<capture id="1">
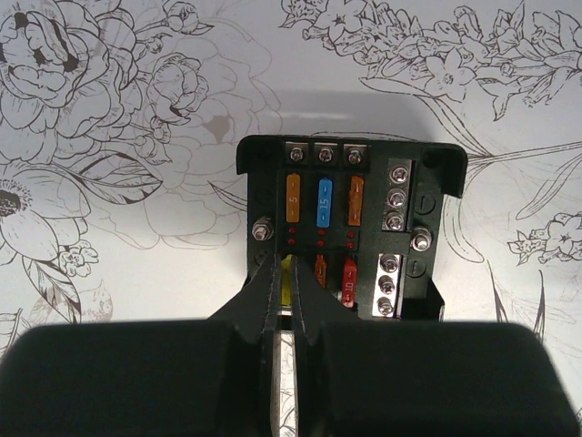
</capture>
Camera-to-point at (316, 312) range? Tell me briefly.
It's about 8.5 cm away.

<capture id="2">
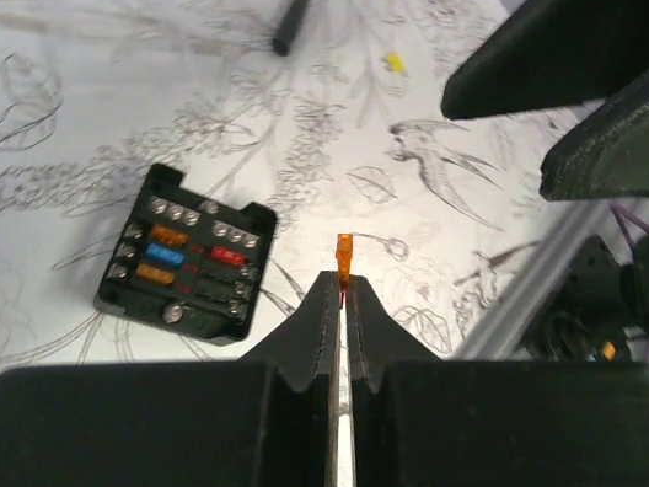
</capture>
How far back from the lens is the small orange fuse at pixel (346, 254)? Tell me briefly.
About 14.3 cm from the camera.

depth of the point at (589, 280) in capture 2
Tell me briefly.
46.3 cm or so.

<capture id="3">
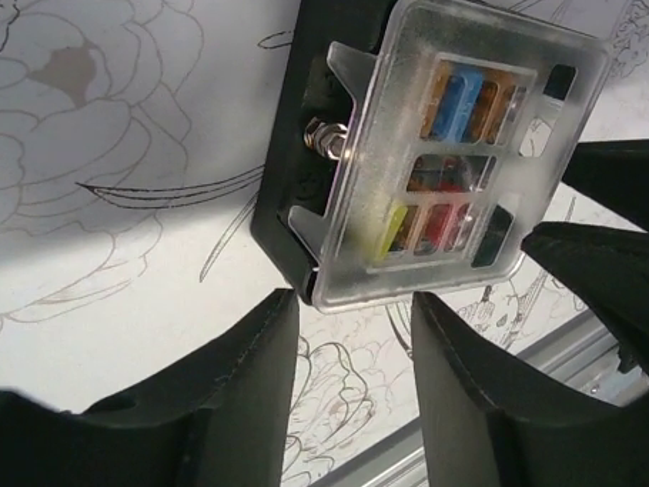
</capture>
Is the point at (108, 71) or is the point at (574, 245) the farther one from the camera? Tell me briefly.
The farther one is the point at (574, 245).

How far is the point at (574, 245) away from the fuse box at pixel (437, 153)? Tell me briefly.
The distance is about 5.4 cm.

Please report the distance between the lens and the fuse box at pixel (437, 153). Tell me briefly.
I'd estimate 14.6 cm.

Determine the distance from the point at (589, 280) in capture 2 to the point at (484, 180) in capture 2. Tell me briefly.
Close to 14.1 cm.

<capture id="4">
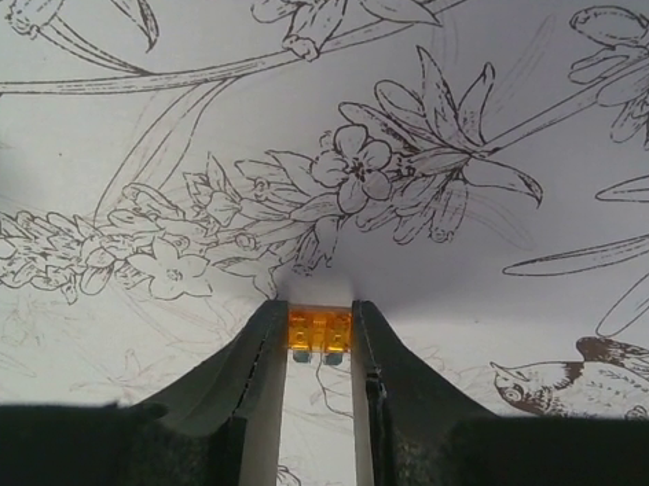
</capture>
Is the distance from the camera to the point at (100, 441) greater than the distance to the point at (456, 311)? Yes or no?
No

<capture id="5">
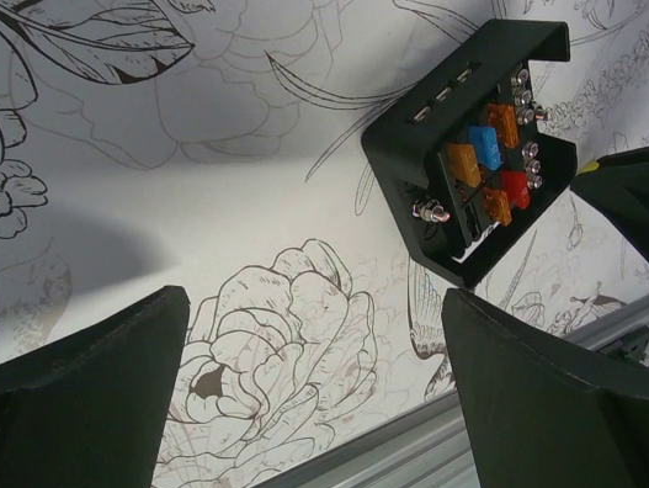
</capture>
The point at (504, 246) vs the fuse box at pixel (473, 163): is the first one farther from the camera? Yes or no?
Yes

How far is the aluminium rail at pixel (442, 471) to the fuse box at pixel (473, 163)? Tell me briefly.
Around 27.4 cm.

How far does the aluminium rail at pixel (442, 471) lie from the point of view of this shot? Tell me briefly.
36.6 cm or so.

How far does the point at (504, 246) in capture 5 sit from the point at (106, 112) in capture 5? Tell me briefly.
17.7 cm

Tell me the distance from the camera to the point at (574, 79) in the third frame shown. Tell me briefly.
Around 15.9 cm.

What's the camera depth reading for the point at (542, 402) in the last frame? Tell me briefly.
I'd estimate 8.5 cm.

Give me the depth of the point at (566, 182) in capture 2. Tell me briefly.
I'd estimate 11.3 cm.

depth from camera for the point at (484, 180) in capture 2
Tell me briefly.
48.5 cm from the camera.

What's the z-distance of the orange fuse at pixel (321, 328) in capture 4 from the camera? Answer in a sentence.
The camera is 14.9 cm from the orange fuse at pixel (321, 328) in capture 4.

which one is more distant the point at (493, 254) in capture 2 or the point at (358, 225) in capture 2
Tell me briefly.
The point at (493, 254) in capture 2 is further.

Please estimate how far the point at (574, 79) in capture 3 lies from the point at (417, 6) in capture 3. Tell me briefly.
It comes to 6.9 cm.

